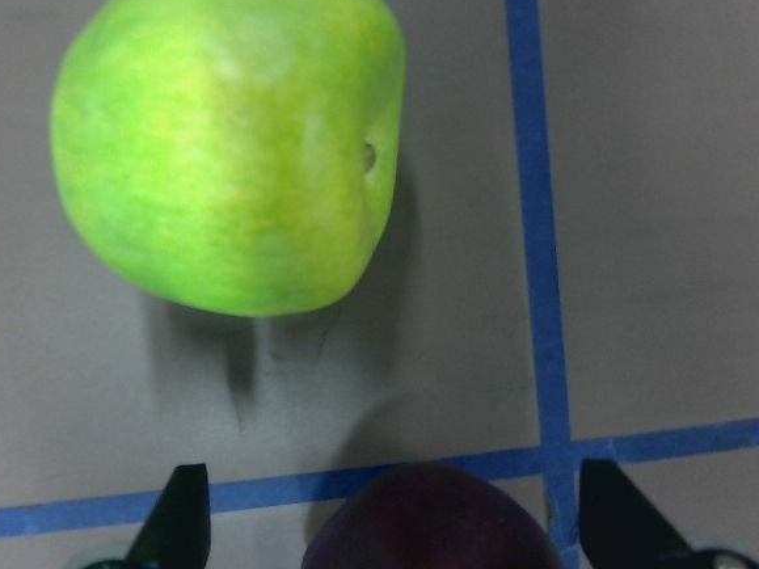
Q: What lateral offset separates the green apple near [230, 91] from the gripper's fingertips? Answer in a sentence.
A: The horizontal offset in the image from the tool tip to the green apple near [230, 91] is 3.1 centimetres left.
